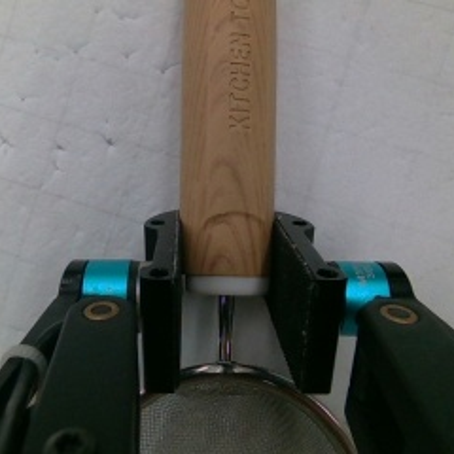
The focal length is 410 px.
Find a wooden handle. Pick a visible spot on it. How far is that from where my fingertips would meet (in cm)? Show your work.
Where the fingertips would meet: at (223, 250), depth: about 11.2 cm
Wooden handle: at (227, 42), depth: about 8.2 cm
Forward = object depth - fingertip depth = 8.2 - 11.2 = -3.0 cm
Right of the fingertips: about -0.2 cm
Down from the fingertips: about -4.3 cm
Distance = sqrt(forward^2 + right^2 + down^2) = sqrt((-3.0)^2 + (-0.2)^2 + (-4.3)^2) = 5.2 cm
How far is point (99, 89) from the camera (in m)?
0.11
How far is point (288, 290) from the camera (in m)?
0.08
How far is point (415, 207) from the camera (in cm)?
10.5
